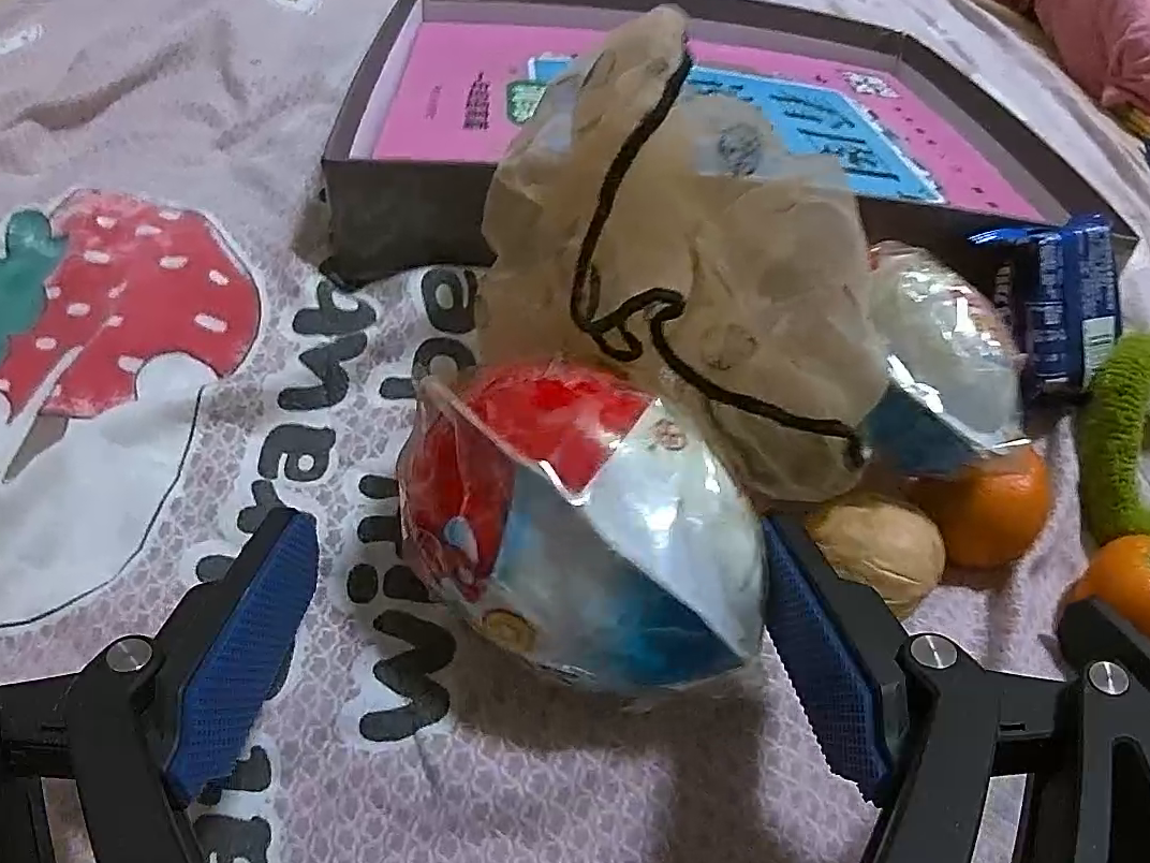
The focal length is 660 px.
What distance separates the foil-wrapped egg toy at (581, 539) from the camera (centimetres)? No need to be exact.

Estimated at 9 centimetres.

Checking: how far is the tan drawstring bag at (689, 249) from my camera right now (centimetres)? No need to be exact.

I'd estimate 10 centimetres.

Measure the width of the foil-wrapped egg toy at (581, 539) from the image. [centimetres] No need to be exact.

6 centimetres

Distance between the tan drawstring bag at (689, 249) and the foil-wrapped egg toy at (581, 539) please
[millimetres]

My estimate is 49 millimetres.

